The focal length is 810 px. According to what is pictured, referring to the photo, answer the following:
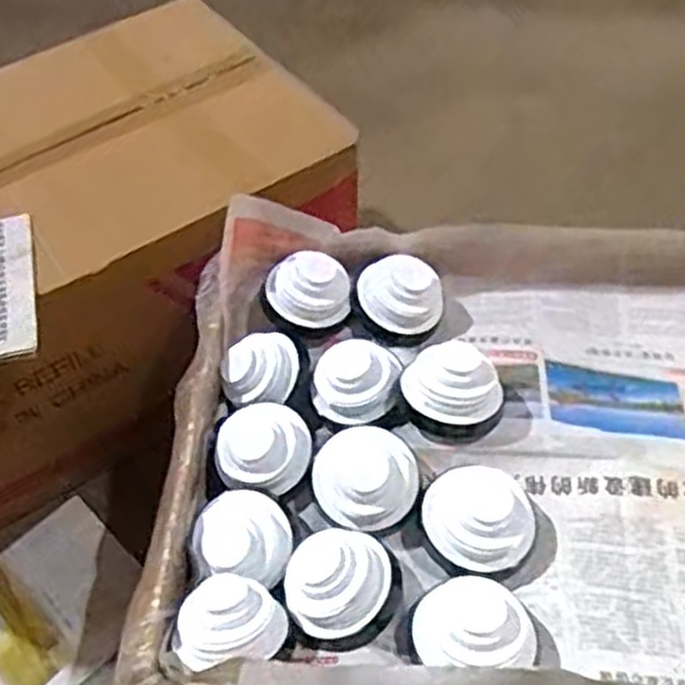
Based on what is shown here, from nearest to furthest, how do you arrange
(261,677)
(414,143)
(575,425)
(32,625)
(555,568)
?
(261,677)
(555,568)
(575,425)
(32,625)
(414,143)

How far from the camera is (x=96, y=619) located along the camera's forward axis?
0.882m

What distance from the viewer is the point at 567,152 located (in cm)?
134.9

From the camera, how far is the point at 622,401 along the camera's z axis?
71.7cm

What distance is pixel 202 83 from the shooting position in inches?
36.20

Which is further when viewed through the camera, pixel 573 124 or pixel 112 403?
pixel 573 124

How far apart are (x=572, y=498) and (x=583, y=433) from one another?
0.065 m

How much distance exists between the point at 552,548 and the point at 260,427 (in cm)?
24.1

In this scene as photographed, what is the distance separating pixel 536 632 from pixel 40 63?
2.642ft

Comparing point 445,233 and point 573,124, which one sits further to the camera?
point 573,124

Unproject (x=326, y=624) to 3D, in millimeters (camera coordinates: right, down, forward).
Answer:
(-12, 197, 572)

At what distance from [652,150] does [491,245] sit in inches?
29.34

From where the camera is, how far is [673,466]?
665 mm

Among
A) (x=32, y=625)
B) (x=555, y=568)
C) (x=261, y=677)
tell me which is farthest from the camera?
(x=32, y=625)

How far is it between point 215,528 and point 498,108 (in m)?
0.944

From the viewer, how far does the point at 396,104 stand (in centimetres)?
128.0

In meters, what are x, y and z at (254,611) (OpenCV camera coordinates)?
(-0.062, 0.187, 0.567)

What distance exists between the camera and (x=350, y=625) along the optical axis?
1.876 feet

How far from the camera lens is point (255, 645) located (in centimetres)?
55.4

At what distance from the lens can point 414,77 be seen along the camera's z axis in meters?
1.299

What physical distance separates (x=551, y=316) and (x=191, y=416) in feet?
1.124

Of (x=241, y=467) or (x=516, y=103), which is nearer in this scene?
(x=241, y=467)

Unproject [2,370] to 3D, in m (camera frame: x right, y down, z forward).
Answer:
(-0.337, 0.028, 0.778)
